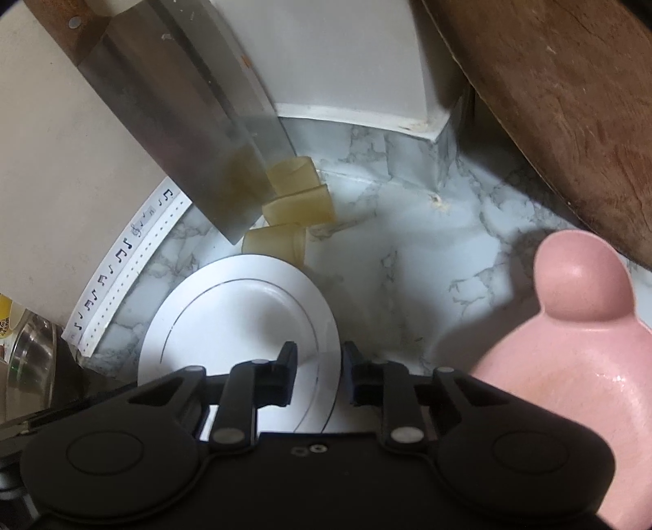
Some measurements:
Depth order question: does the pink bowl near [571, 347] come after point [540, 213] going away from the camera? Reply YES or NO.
NO
